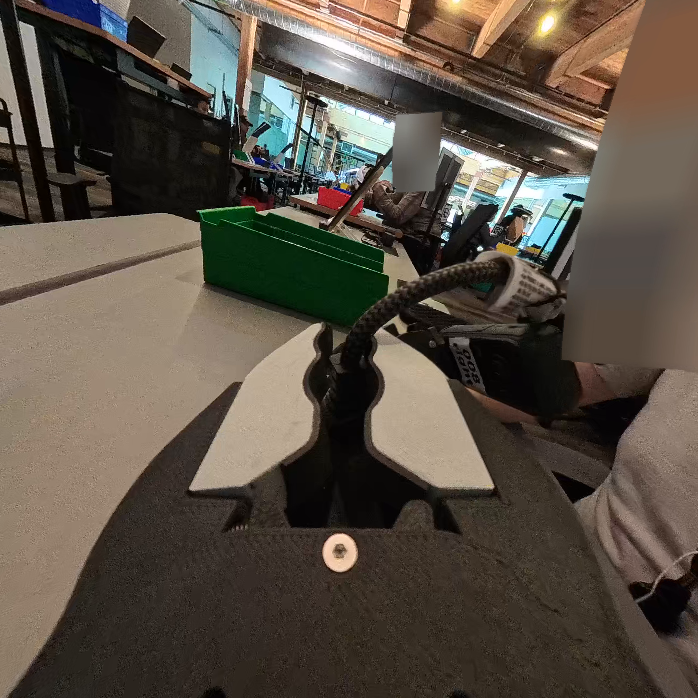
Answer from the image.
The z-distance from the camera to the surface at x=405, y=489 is 3 inches.
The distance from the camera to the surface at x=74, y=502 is 6 inches.
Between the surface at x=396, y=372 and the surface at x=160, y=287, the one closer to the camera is the surface at x=396, y=372.
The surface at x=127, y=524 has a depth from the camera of 2 inches.
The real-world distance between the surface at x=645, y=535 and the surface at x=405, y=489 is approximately 14 inches.
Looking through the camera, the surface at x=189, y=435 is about 3 inches away.
